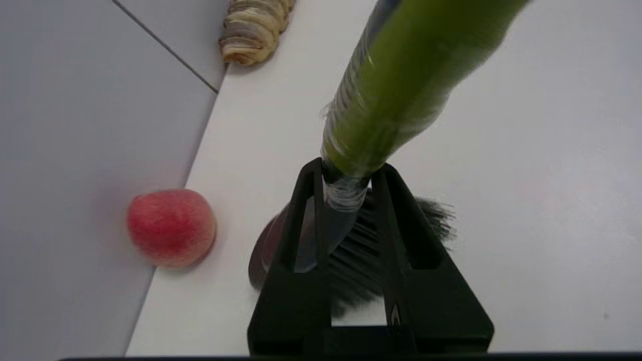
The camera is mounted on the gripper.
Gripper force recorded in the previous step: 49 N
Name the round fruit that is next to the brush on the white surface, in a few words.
a peach

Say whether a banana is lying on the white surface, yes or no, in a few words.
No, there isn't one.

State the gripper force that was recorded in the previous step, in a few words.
49 N

Work out whether the spot at pixel (x=133, y=310) or the spot at pixel (x=105, y=91) is the more distant one.
the spot at pixel (x=133, y=310)

I'm wondering how far the spot at pixel (x=511, y=185) is from the peach at (x=170, y=227). In centimeters, please.
28 centimetres

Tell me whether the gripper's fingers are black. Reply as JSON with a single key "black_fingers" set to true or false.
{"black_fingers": true}

From the camera, how far is the spot at pixel (x=298, y=45)? In centimeters, please.
37 centimetres

